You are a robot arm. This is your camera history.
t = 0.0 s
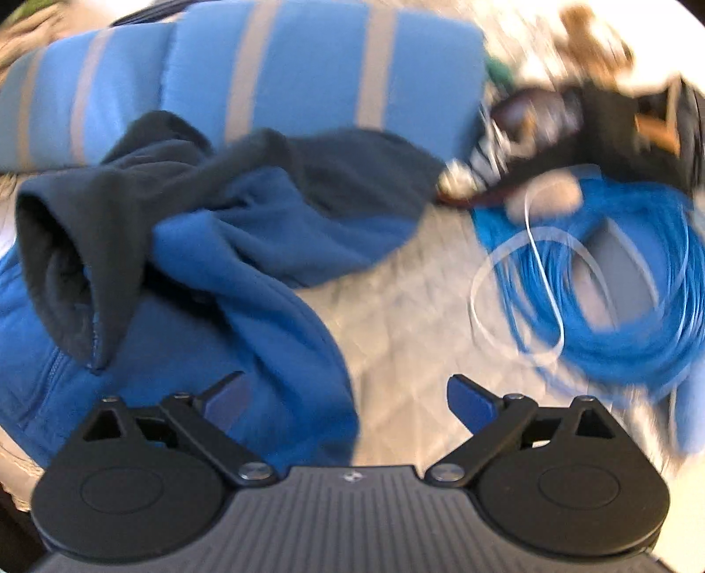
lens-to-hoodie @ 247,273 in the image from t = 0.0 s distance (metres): 0.20
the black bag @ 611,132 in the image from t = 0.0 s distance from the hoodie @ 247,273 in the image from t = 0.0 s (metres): 0.53
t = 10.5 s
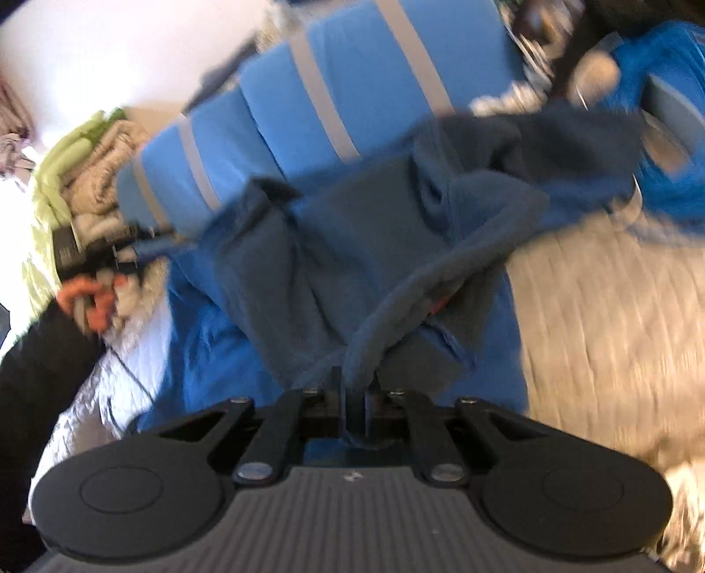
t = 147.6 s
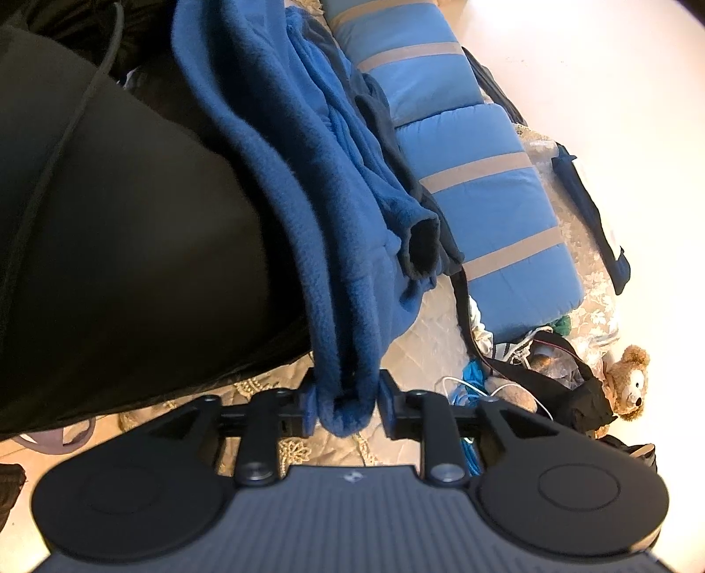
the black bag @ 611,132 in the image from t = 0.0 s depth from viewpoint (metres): 0.33
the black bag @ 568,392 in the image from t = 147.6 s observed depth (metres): 0.57
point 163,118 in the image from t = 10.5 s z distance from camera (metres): 0.98
